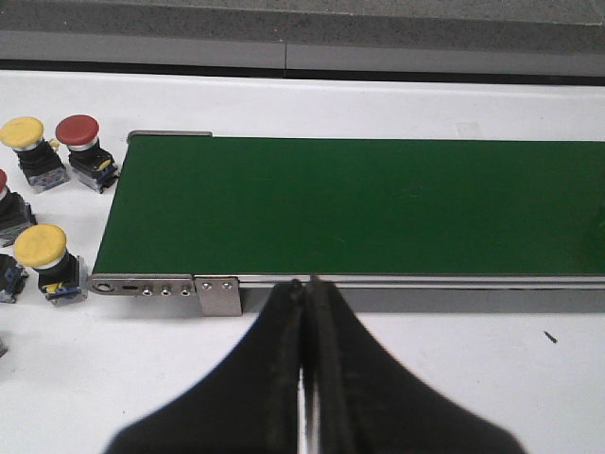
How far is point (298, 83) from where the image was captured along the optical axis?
60.0cm

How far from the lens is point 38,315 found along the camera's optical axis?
0.401m

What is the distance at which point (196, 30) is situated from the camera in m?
0.545

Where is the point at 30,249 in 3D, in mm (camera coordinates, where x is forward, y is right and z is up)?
(355, -207, -33)

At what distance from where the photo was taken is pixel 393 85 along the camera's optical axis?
608 mm

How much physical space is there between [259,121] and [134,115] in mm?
147

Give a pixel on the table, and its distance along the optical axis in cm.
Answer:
[454, 95], 60.2 cm

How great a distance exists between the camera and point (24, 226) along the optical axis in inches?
16.95

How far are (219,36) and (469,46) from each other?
301mm

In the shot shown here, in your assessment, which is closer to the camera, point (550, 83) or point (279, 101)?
point (279, 101)

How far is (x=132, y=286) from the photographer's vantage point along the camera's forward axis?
0.353 metres

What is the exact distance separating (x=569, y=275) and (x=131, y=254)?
34.5 centimetres

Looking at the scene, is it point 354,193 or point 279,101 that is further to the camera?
point 279,101

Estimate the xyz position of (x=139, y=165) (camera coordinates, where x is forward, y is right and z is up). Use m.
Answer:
(0.417, -0.147, 0.036)

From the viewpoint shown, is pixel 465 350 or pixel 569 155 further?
pixel 569 155

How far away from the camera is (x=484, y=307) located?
0.426 meters

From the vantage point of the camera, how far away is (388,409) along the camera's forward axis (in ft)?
0.220

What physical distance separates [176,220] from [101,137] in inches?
8.25
